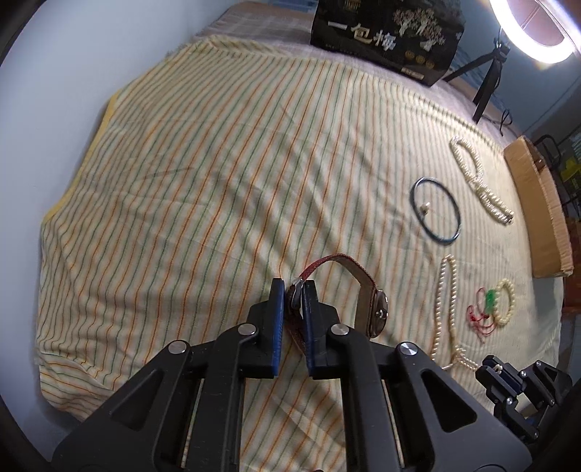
From the viewpoint of this photo, the brown leather watch located at (367, 291) is 13cm away.
From the lens, point (257, 151) is about 18cm away.
In camera coordinates, point (405, 241) has a depth of 17cm.
Point (197, 371) lies at a distance from point (397, 361) of about 7cm.
